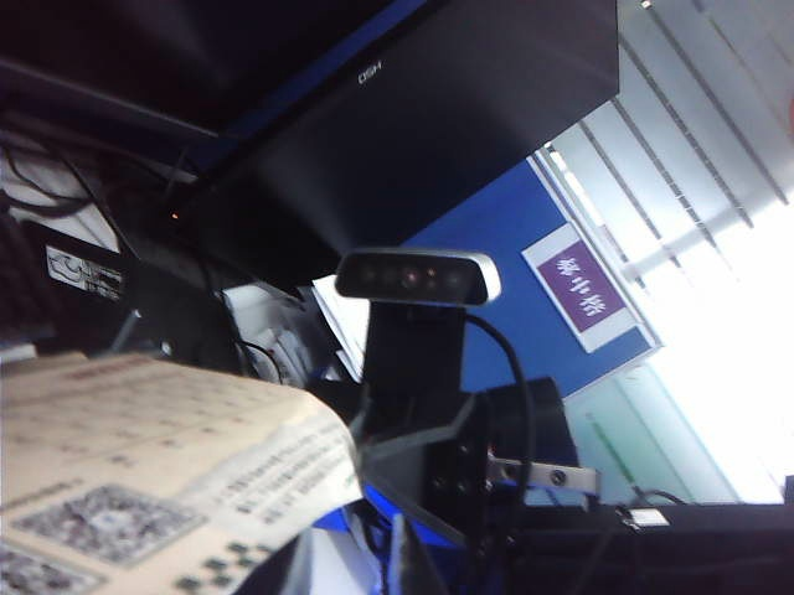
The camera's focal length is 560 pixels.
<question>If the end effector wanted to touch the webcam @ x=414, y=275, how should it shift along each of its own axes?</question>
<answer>1.1 cm right, 3.8 cm down, 17.1 cm forward.</answer>
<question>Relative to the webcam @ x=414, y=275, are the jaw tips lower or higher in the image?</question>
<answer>Lower.</answer>
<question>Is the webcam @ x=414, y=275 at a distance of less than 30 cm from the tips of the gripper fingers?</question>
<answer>Yes.</answer>
